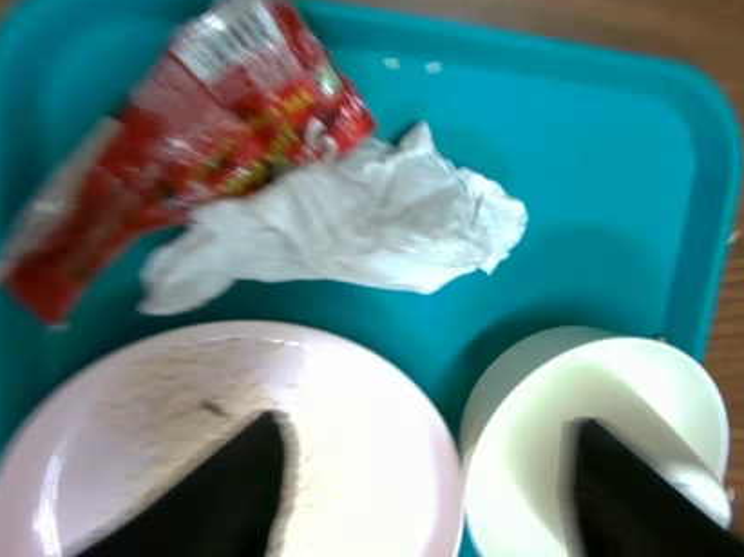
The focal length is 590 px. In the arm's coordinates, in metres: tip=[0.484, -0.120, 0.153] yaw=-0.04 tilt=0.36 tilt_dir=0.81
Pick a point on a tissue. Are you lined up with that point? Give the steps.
Tissue: pixel (382, 219)
Going straight down, the gripper lands at: (346, 266)
Offset right in the image ≈ 0.014 m
Offset up in the image ≈ 0.017 m
Image right, in the arm's axes = (cos(yaw), sin(yaw)) = (cos(-0.04), sin(-0.04)) = (0.999, -0.040)
Image up, in the arm's axes = (-sin(yaw), cos(yaw)) = (0.040, 0.999)
Move = offset right · image right + offset up · image up = 0.014 · (0.999, -0.040) + 0.017 · (0.040, 0.999) = (0.015, 0.016) m
Goal = tip + move = (0.484, -0.120) + (0.015, 0.016) = (0.499, -0.104) m
Length of the move = √(0.015² + 0.016²) = 0.022 m
Lined up (within 0.02 m)? 0.022 ≥ 0.02, so no
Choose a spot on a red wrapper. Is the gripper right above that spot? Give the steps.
Red wrapper: pixel (245, 107)
Going straight down, the gripper lands at: (346, 266)
Offset right in the image ≈ -0.033 m
Offset up in the image ≈ 0.056 m
Image right, in the arm's axes = (cos(yaw), sin(yaw)) = (cos(-0.04), sin(-0.04)) = (0.999, -0.040)
Image up, in the arm's axes = (-sin(yaw), cos(yaw)) = (0.040, 0.999)
Move = offset right · image right + offset up · image up = -0.033 · (0.999, -0.040) + 0.056 · (0.040, 0.999) = (-0.031, 0.057) m
Goal = tip + move = (0.484, -0.120) + (-0.031, 0.057) = (0.453, -0.063) m
Length of the move = √((-0.031)² + 0.057²) = 0.065 m
Lined up (within 0.02 m)? 0.065 ≥ 0.02, so no
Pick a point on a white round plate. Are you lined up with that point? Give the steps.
White round plate: pixel (125, 427)
Going straight down, the gripper lands at: (346, 266)
Offset right in the image ≈ -0.085 m
Offset up in the image ≈ -0.070 m
Image right, in the arm's axes = (cos(yaw), sin(yaw)) = (cos(-0.04), sin(-0.04)) = (0.999, -0.040)
Image up, in the arm's axes = (-sin(yaw), cos(yaw)) = (0.040, 0.999)
Move = offset right · image right + offset up · image up = -0.085 · (0.999, -0.040) + (-0.070) · (0.040, 0.999) = (-0.088, -0.067) m
Goal = tip + move = (0.484, -0.120) + (-0.088, -0.067) = (0.396, -0.187) m
Length of the move = √((-0.088)² + (-0.067)²) = 0.111 m
Lined up (within 0.02 m)? 0.111 ≥ 0.02, so no
